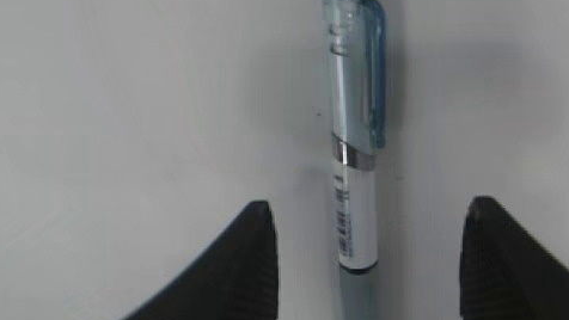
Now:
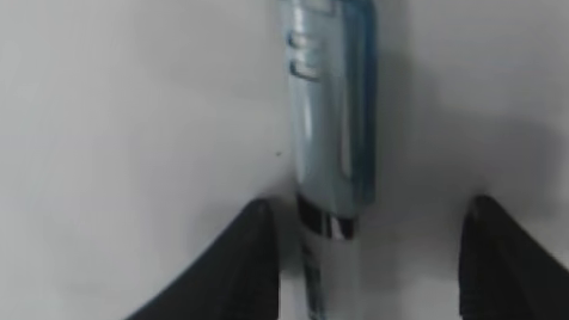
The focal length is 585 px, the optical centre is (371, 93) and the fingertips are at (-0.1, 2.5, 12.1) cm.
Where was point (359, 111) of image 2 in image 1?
[374, 80]
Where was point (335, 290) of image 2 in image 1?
[358, 209]
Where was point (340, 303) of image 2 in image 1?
[361, 219]
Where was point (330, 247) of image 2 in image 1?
[354, 175]
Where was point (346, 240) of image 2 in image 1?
[365, 171]
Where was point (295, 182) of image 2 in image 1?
[331, 127]
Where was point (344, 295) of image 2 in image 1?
[365, 213]
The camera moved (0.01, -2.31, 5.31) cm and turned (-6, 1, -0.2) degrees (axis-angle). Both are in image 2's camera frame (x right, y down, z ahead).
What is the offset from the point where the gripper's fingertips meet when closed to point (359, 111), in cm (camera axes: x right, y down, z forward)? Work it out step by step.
Match in image 1: (374, 80)
Lens distortion: small
With the camera's turn undone = (374, 80) rotated by (6, -1, 0.2) degrees = (364, 18)
Disparity in y = 18 - 111 = -93 px
Pixels from centre = 18 - 93 = -75 px
Depth = (focal length * move down - pixels from centre * move ahead) / disparity = (585 * (-2.31) - (-75) * 5.31) / (-93) = (-1351.35 - (-398.25)) / (-93) = -953.1 / (-93) = 10.2 cm
Right of the camera = (x - centre x) * depth / focal length = (359 - 371) * 10.2 / 585 = -0.2 cm
Down from the camera = (y - centre y) * depth / focal length = (111 - 93) * 10.2 / 585 = 0.3 cm
Offset = (right, down, depth) - fingertips = (-0.2, 0.3, 10.2) - (-0.1, 2.5, 12.1) = (-0.1, -2.2, -1.9) cm
If I closed now, would that point be between the fingertips? no
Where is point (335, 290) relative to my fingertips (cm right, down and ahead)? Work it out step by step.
Match in image 1: (358, 209)
Lens distortion: small
With the camera's turn undone = (358, 209) rotated by (6, -1, 0.2) degrees = (348, 146)
Disparity in y = 146 - 290 = -144 px
Pixels from centre = 146 - 93 = 53 px
Depth = (focal length * move down - pixels from centre * move ahead) / disparity = (585 * (-2.31) - 53 * 5.31) / (-144) = (-1351.35 - 281.43) / (-144) = -1632.78 / (-144) = 11.3 cm
Right of the camera = (x - centre x) * depth / focal length = (335 - 371) * 11.3 / 585 = -0.7 cm
Down from the camera = (y - centre y) * depth / focal length = (290 - 93) * 11.3 / 585 = 3.8 cm
Offset = (right, down, depth) - fingertips = (-0.7, 3.8, 11.3) - (-0.1, 2.5, 12.1) = (-0.6, 1.3, -0.8) cm
If I closed now, would that point be between the fingertips? yes
